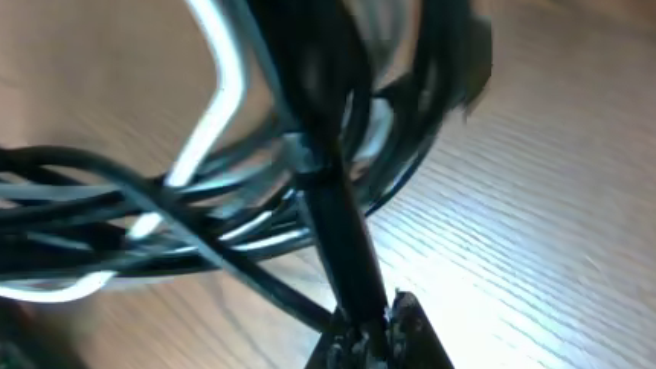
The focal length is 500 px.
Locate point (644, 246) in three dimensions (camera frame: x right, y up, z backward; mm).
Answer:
(138, -27, -206)

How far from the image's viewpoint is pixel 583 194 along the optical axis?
218 mm

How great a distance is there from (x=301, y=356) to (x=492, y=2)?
0.230 metres

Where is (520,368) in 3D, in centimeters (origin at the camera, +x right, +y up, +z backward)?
(9.5, -9.0, -23.8)

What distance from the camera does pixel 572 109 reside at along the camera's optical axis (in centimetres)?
21.8

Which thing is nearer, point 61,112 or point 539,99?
point 539,99

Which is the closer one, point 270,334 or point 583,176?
point 583,176

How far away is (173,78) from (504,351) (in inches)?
10.96

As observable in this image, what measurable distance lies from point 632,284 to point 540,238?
0.043m

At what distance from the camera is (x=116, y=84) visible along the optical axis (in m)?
0.392

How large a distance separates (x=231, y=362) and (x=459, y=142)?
0.215m

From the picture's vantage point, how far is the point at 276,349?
0.320m

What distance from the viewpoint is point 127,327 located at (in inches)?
15.77

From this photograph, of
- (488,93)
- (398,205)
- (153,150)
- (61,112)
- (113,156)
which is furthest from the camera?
(61,112)

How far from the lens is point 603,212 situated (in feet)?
0.702

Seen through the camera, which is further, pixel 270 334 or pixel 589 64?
pixel 270 334

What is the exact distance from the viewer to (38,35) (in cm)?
44.7

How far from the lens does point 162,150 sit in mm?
368

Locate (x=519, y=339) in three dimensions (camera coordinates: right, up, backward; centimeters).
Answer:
(9.4, -7.6, -23.8)

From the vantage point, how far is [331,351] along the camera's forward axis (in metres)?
0.072

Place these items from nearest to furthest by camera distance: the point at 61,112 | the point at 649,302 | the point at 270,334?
the point at 649,302
the point at 270,334
the point at 61,112

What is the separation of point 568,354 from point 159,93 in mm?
310
